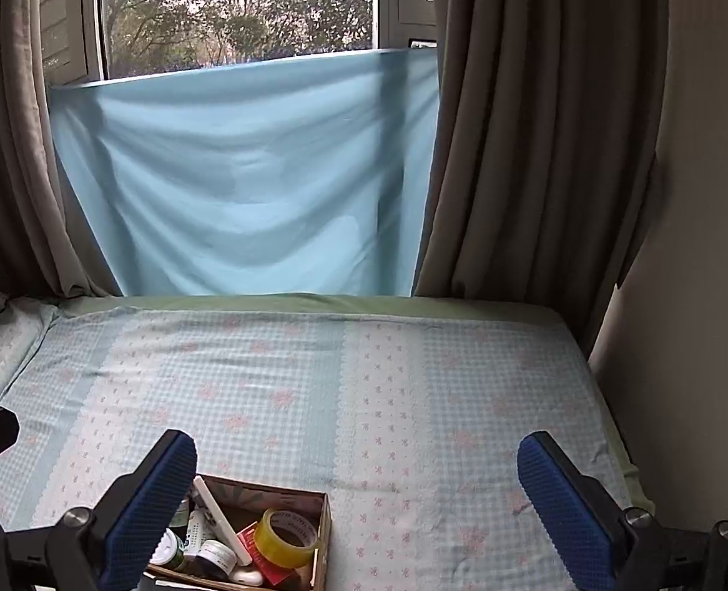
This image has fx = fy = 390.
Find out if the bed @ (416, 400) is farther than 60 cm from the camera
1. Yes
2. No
1
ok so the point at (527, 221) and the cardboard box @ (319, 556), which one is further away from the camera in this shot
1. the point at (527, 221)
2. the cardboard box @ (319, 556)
1
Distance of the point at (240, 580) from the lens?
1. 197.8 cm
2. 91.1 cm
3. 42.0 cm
3
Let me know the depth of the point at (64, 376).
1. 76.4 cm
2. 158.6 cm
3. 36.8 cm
1
